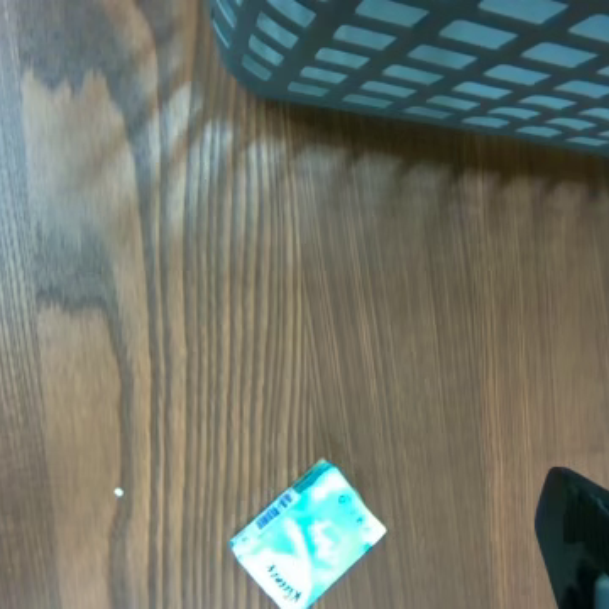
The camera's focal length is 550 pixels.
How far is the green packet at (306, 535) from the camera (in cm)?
31.6
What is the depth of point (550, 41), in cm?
19.6
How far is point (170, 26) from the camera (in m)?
0.32
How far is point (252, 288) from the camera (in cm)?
32.7
